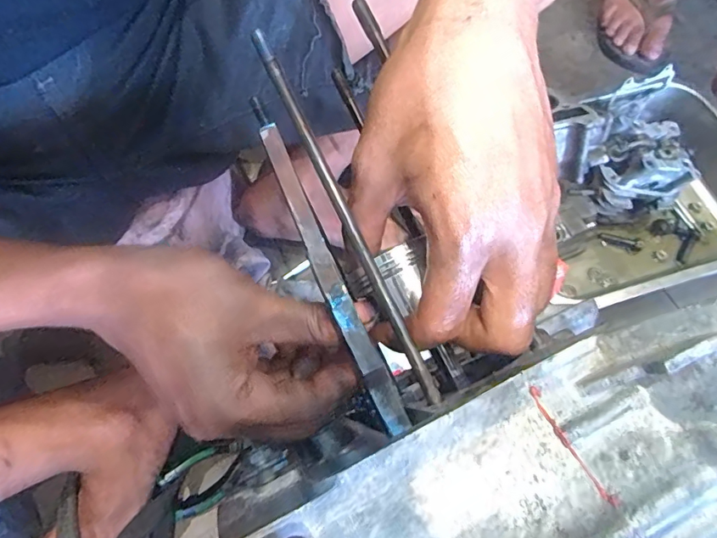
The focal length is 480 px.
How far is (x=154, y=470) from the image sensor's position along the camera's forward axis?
0.420m

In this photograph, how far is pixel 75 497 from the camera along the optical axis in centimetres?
41.4

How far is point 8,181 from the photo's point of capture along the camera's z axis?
317mm

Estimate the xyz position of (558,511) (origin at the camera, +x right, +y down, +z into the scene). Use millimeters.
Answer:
(63, 77, 158)

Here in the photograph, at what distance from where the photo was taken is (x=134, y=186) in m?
0.381

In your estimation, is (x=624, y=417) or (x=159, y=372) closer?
(x=624, y=417)

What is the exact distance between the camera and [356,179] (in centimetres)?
20.0

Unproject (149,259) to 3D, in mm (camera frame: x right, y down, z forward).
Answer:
(-92, -4, 207)

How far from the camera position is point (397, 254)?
0.229 metres

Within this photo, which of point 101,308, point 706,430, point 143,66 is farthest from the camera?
point 143,66

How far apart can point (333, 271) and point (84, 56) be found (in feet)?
0.765

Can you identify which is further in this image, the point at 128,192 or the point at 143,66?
the point at 128,192

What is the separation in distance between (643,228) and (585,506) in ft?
1.840

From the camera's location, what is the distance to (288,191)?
0.212 meters

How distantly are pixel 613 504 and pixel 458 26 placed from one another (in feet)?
0.551

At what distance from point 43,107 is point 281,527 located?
0.297 meters

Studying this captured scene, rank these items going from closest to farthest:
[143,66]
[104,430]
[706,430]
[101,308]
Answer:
1. [706,430]
2. [101,308]
3. [143,66]
4. [104,430]

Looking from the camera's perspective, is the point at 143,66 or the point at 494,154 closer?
the point at 494,154

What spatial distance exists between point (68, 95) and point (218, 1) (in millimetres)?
129

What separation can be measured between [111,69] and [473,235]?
28.9 centimetres

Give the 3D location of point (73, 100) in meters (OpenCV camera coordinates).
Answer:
(-0.190, -0.112, 0.308)

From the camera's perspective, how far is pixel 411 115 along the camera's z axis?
7.11 inches

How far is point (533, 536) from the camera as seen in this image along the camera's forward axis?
0.154 metres
